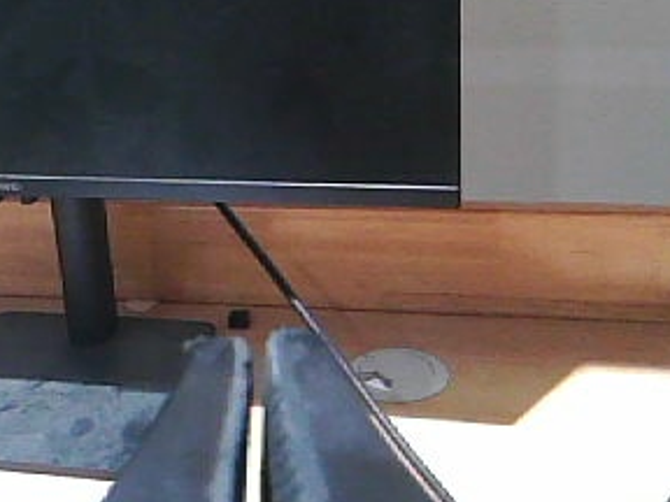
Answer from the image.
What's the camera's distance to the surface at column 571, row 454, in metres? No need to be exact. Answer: 0.69 metres
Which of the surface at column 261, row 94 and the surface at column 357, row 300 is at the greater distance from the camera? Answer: The surface at column 357, row 300
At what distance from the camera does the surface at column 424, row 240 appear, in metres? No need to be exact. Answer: 0.84 metres
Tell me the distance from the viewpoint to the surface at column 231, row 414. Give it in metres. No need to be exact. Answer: 0.10 metres
